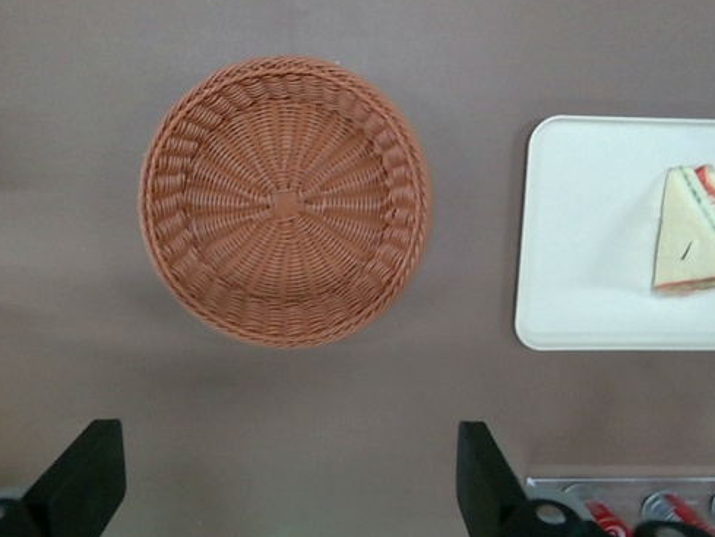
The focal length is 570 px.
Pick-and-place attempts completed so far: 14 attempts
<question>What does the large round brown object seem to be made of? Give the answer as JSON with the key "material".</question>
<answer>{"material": "wicker"}</answer>
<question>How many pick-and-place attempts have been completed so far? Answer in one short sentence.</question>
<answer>So far, 14 attempts have been completed.</answer>
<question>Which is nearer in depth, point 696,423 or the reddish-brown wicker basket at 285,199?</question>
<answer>reddish-brown wicker basket at 285,199</answer>
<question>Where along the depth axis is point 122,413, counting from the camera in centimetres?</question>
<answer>65.6</answer>
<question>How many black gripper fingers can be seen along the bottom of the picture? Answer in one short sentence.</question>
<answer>There are two black gripper fingers.</answer>
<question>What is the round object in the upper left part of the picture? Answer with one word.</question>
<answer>Basket</answer>
